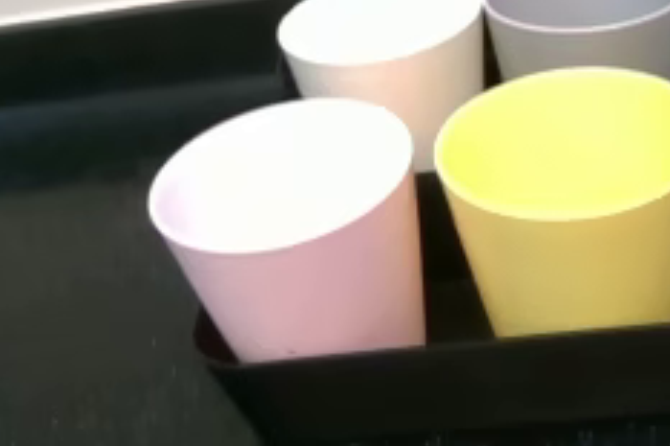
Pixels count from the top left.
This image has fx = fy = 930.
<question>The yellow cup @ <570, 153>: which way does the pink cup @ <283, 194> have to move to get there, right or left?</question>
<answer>right</answer>
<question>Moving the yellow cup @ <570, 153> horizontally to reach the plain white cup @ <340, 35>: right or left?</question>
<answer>left</answer>
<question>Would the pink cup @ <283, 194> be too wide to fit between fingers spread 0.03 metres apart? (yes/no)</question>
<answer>yes</answer>
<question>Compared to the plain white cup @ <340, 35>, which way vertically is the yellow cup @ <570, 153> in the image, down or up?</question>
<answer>down</answer>
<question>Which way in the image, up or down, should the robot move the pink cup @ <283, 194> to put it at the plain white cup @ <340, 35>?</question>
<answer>up</answer>
